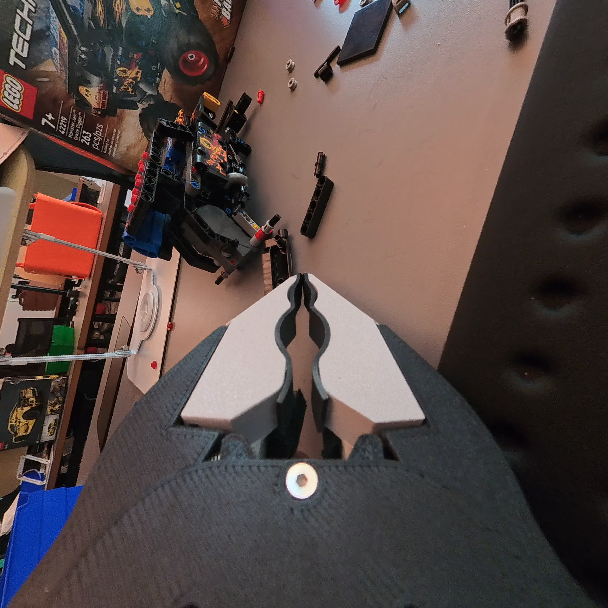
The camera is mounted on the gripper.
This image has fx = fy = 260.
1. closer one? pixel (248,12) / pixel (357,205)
pixel (357,205)
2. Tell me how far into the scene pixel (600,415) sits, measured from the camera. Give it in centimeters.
6.2
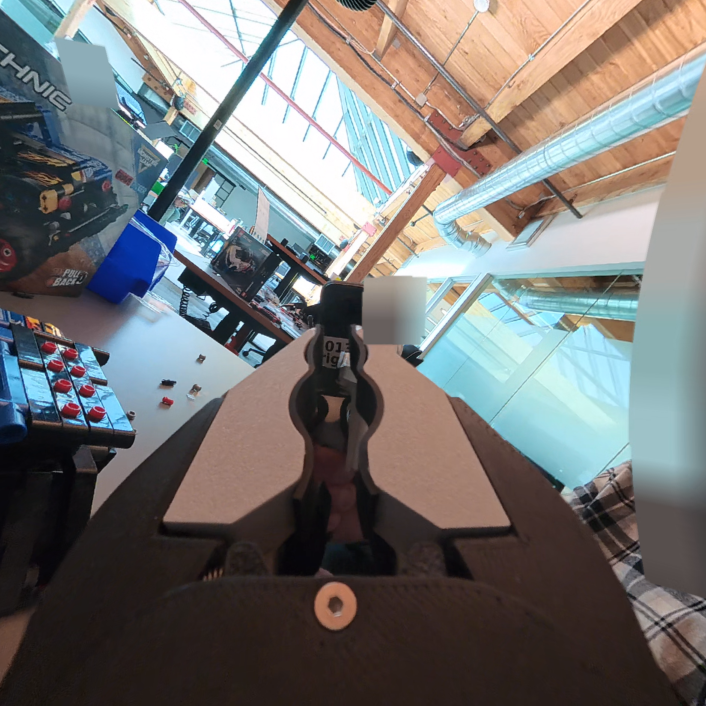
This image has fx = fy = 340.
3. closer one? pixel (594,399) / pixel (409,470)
pixel (409,470)
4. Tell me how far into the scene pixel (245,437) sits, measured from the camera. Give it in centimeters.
8.0
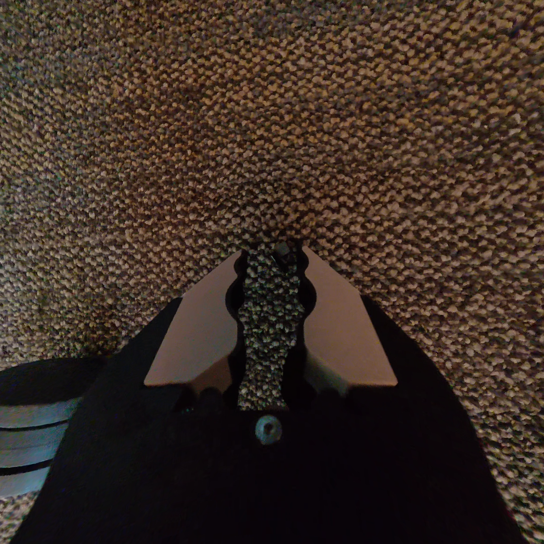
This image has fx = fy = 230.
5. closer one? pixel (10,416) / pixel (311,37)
pixel (10,416)
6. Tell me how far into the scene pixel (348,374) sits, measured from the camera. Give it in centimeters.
6.4
